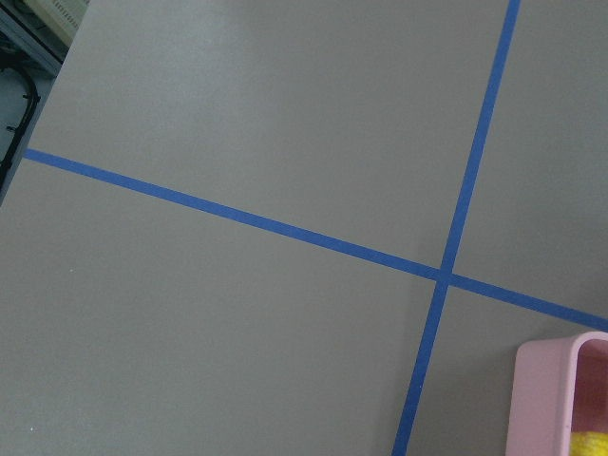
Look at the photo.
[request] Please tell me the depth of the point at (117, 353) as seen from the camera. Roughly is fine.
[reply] approximately 36 cm
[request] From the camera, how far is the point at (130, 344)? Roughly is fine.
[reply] approximately 37 cm
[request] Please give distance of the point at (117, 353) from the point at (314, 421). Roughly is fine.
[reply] approximately 17 cm
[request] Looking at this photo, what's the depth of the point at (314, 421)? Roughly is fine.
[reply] approximately 34 cm
